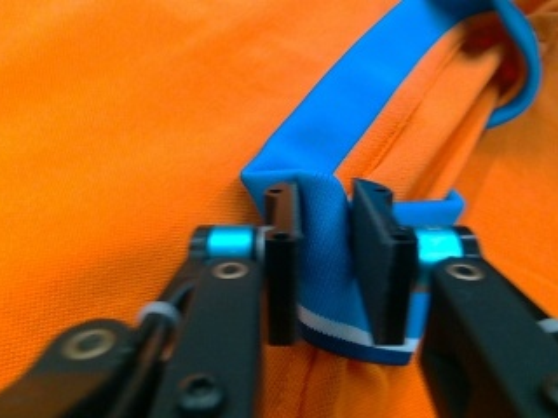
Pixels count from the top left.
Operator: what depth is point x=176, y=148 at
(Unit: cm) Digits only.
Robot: 14.2
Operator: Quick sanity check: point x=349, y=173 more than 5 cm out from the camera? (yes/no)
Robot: Yes
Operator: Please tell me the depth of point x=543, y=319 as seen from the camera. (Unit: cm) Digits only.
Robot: 6.5
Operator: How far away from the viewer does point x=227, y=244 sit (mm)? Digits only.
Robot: 84
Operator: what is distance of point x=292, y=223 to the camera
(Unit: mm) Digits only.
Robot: 82
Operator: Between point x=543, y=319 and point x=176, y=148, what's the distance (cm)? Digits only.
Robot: 12.2
